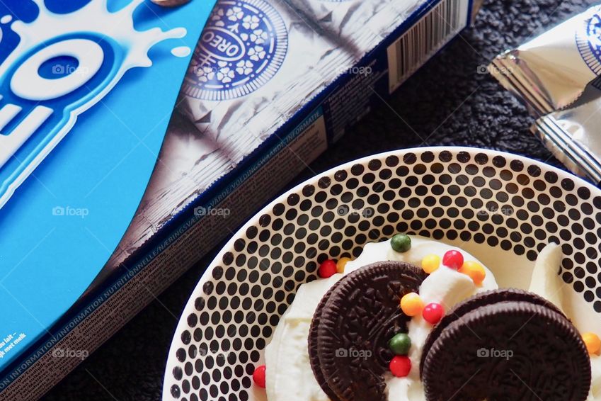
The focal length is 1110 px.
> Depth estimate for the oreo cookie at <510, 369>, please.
29.3 centimeters or so.
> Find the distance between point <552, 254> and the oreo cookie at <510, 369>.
Around 4.5 centimeters, point to point.
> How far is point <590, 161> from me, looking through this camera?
Around 35.9 centimeters.
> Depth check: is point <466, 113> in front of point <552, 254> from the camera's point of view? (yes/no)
No
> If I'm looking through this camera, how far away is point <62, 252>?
Close to 33.1 centimeters.
